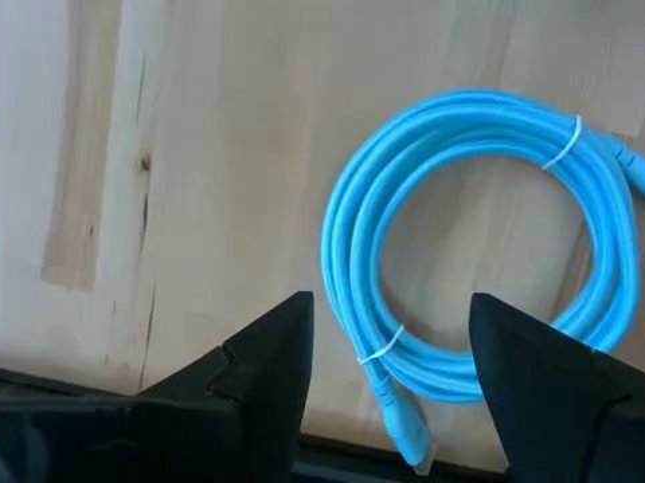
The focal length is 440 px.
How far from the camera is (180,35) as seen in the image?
7.69 inches

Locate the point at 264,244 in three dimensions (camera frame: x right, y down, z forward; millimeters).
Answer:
(-27, 2, 210)

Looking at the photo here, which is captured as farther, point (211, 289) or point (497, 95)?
point (211, 289)

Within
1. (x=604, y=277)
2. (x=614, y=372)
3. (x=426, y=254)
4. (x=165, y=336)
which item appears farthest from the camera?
(x=165, y=336)

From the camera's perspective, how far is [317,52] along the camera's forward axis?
19.0 cm

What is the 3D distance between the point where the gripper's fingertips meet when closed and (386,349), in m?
0.088

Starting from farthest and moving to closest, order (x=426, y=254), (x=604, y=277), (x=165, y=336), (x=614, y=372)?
1. (x=165, y=336)
2. (x=426, y=254)
3. (x=604, y=277)
4. (x=614, y=372)

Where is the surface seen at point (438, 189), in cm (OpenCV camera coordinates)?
(5.3, -2.4, 19.5)

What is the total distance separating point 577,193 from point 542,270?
40 millimetres

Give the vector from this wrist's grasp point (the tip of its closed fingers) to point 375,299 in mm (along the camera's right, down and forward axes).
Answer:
(5, 6, 83)

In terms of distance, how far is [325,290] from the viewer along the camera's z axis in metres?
0.210

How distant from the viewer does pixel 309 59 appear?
19.1 cm

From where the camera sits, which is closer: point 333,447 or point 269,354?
point 269,354

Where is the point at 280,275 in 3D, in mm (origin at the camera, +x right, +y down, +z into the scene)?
(-20, 16, 212)

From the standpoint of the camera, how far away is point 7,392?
0.225 metres

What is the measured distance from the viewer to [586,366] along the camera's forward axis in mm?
65

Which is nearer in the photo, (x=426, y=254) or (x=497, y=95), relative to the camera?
(x=497, y=95)

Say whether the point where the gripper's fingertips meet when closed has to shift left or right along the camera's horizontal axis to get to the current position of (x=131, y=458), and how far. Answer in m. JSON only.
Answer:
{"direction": "left", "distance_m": 0.035}

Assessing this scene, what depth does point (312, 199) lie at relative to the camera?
0.203m

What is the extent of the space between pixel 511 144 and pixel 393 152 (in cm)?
4.9

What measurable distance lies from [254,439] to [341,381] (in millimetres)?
162

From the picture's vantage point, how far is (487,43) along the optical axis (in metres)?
0.180

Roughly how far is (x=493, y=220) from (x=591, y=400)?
146 mm

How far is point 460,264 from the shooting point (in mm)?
200

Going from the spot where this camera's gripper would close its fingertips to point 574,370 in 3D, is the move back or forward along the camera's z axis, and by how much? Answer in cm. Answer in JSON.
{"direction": "back", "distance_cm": 4.4}

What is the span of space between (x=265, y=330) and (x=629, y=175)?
0.551ft

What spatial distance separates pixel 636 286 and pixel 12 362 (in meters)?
0.299
